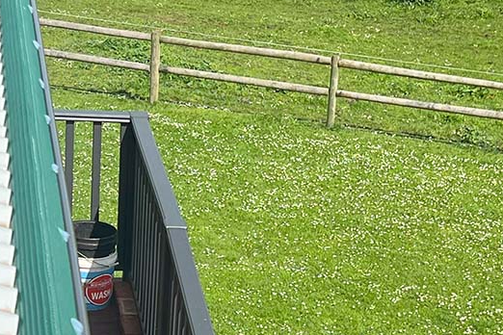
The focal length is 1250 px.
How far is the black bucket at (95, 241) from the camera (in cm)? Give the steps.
Opposite edges: (75, 238), (117, 238)
Real size ≈ 28.5 cm
Size in the image = 117 - 75 = 42 px
Depth = focal length * real size / size in the image = 1250 * 28.5 / 42 = 848.2 cm
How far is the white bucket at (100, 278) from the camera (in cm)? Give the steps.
Opposite edges: (97, 257), (97, 311)
Real size ≈ 35.4 cm
Size in the image = 311 - 257 = 54 px
Depth = focal length * real size / size in the image = 1250 * 35.4 / 54 = 819.4 cm
